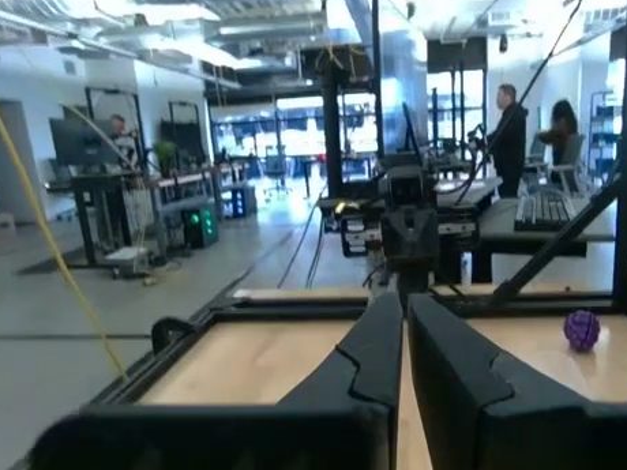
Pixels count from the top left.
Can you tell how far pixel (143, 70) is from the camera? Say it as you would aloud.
five hundred forty-one centimetres
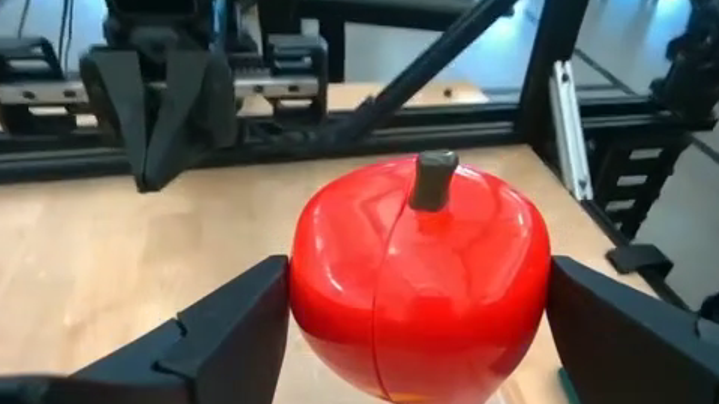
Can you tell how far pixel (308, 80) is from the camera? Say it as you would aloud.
twenty-eight centimetres
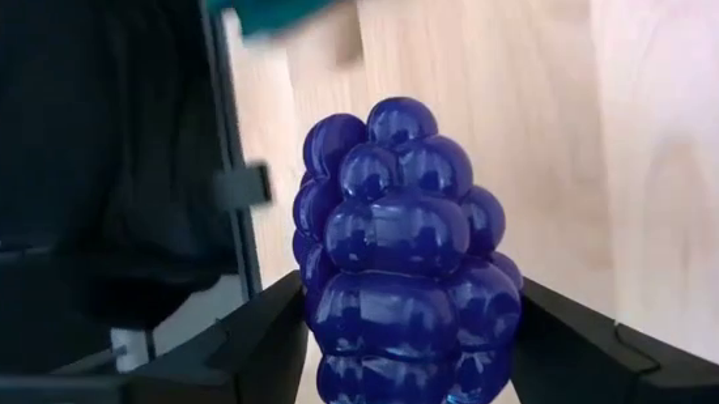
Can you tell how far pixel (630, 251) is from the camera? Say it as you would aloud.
fourteen centimetres
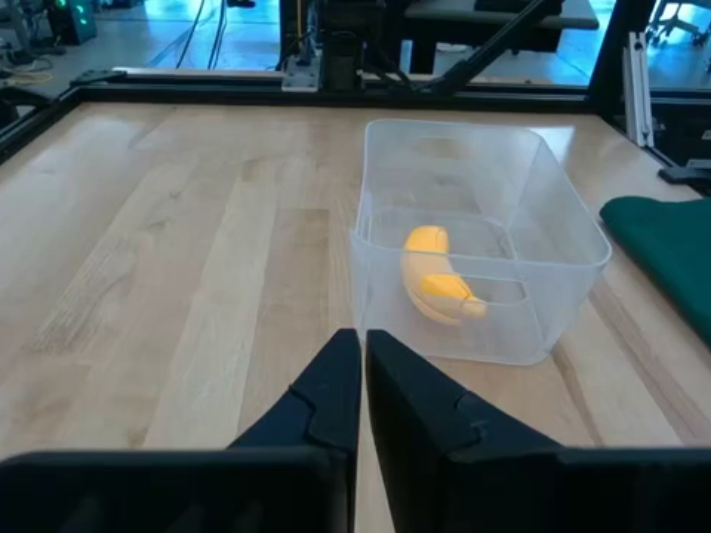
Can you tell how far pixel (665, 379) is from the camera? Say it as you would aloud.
thirty centimetres
